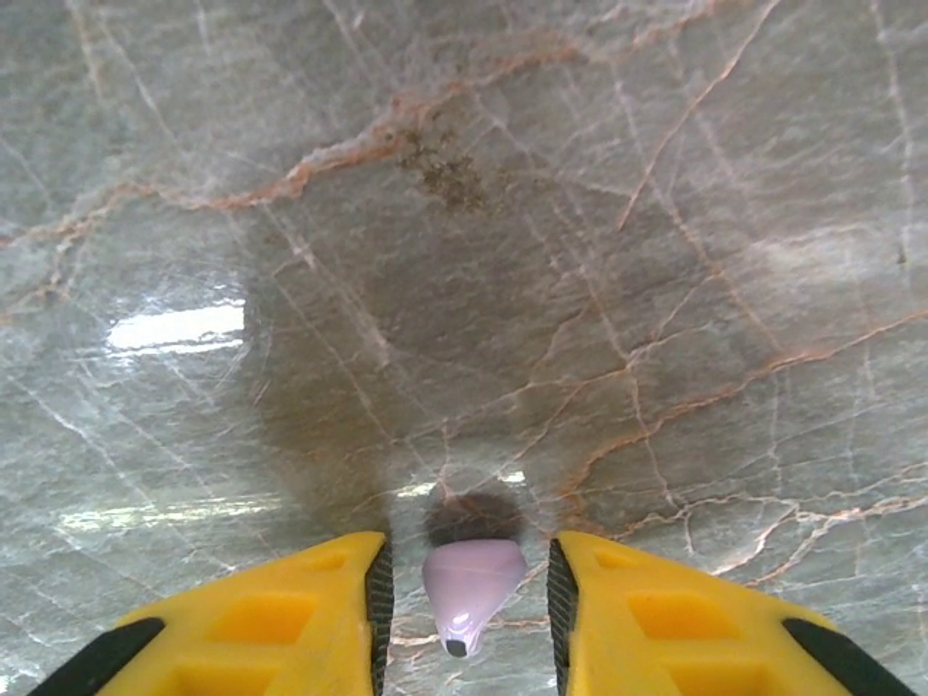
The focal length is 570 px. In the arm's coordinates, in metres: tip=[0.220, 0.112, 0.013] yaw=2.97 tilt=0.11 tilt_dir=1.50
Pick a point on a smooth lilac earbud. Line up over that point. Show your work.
Smooth lilac earbud: at (469, 576)
Where the gripper would land: (472, 556)
Offset right in the picture ≈ -0.001 m
Offset up in the picture ≈ 0.001 m
Picture right, in the arm's axes = (cos(yaw), sin(yaw)) = (cos(2.97), sin(2.97)) = (-0.985, 0.171)
Picture up, in the arm's axes = (-sin(yaw), cos(yaw)) = (-0.171, -0.985)
Move = offset right × picture right + offset up × picture up = -0.001 × (-0.985, 0.171) + 0.001 × (-0.171, -0.985) = (0.001, -0.001) m
New position = tip + move = (0.220, 0.112) + (0.001, -0.001) = (0.221, 0.111) m
Length of the move = √(0.001² + (-0.001)²) = 0.001 m
Already lined up (within 0.02 m)? 0.001 < 0.02, so yes
